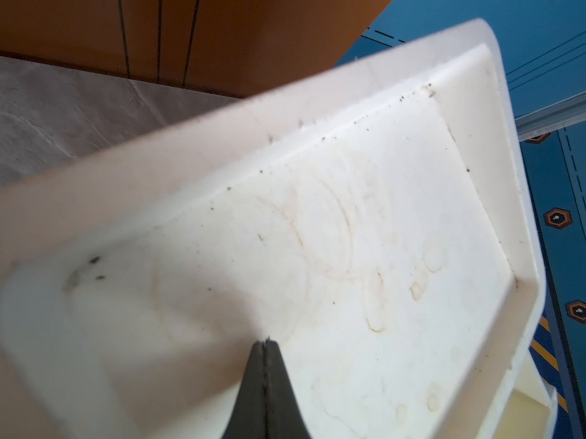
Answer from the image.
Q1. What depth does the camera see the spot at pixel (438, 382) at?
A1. Roughly 15.4 cm

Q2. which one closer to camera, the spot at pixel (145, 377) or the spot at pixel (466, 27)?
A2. The spot at pixel (145, 377)

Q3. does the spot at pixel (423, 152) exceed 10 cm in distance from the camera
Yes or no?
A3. Yes

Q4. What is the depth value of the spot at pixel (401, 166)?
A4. Roughly 14.5 cm

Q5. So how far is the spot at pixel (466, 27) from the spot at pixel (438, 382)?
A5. Roughly 18.4 cm

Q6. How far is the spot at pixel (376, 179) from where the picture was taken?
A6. Roughly 13.3 cm

